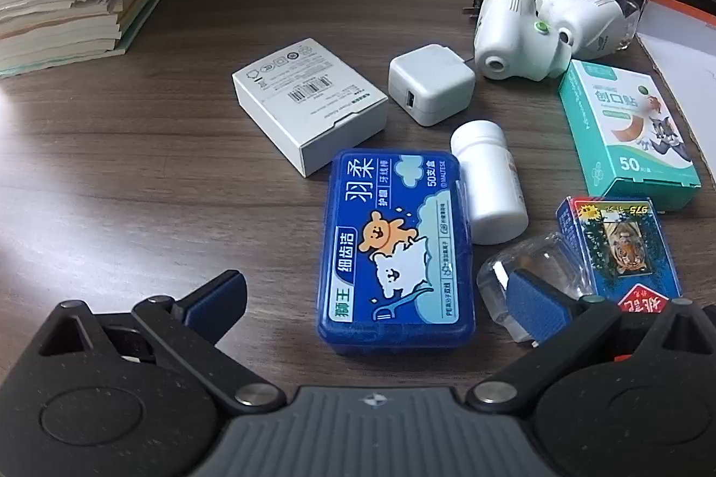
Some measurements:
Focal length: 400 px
- The box located at (630, 147) would end up on which side, right or left, if the picture were turned through 360°?
- right
- Would turning the camera to the left make the box located at (630, 147) drift toward the edge of the frame?
- yes
